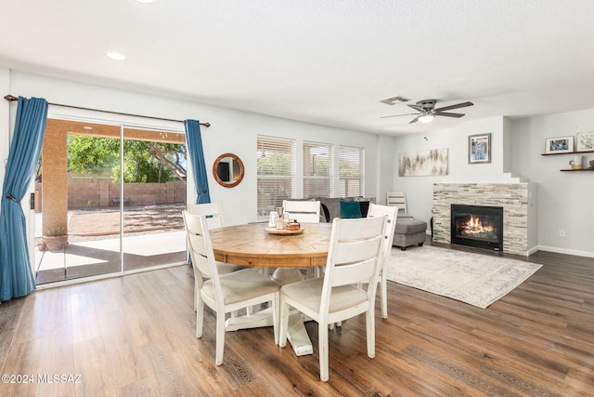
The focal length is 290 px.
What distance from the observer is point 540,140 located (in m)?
5.37

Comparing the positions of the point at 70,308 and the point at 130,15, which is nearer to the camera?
the point at 130,15

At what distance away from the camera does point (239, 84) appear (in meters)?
3.65

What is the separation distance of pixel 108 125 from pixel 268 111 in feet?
7.75

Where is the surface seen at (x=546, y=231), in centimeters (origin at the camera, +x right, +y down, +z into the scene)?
(457, 61, 538)

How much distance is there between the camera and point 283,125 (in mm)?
5594

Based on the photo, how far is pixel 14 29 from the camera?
2.35 metres

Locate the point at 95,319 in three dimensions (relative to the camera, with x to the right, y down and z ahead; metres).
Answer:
(-1.81, 1.08, 2.63)

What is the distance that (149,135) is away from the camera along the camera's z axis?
430 centimetres

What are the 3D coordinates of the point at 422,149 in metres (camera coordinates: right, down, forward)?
(3.02, -1.18, 7.06)

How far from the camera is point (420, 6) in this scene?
6.66 feet

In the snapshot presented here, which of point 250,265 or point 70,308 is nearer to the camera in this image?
point 250,265

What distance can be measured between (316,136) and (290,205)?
2.78 meters

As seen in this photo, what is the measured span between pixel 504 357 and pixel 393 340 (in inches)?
28.8

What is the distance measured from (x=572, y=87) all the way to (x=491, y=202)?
221cm

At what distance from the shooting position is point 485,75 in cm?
332

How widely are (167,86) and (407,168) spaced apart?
19.0ft

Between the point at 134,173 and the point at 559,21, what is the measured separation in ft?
15.9

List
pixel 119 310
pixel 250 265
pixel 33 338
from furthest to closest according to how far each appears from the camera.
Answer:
pixel 119 310
pixel 33 338
pixel 250 265

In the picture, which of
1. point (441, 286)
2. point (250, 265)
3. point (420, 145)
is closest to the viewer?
point (250, 265)

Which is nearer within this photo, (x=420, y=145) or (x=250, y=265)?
(x=250, y=265)

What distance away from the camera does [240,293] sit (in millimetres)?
2072

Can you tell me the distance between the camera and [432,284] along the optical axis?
354cm
